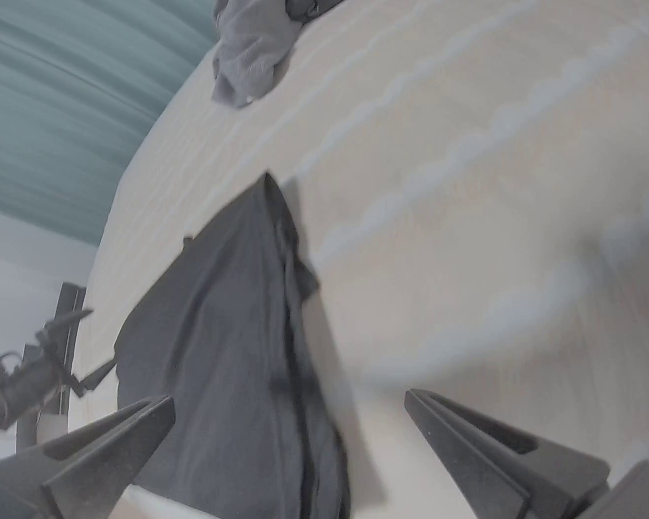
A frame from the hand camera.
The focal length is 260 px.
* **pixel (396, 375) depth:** 10cm
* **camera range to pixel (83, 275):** 176cm
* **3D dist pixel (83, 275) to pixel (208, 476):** 272cm
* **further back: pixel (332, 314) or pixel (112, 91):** Pixel (112, 91)
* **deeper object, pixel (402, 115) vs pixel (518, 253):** Pixel (402, 115)
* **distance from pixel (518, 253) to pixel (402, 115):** 11cm
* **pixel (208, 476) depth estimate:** 12cm
